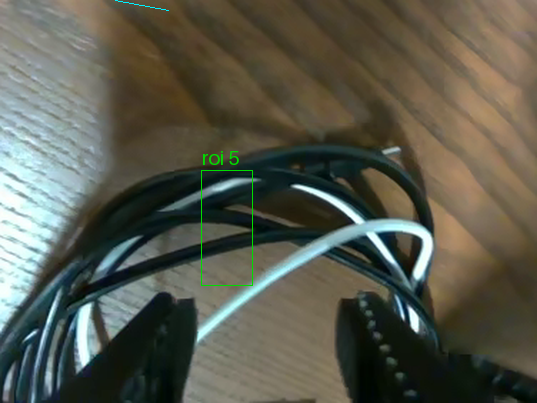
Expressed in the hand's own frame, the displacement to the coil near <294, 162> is 0.3 in right, 0.2 in up and 2.3 in forward.
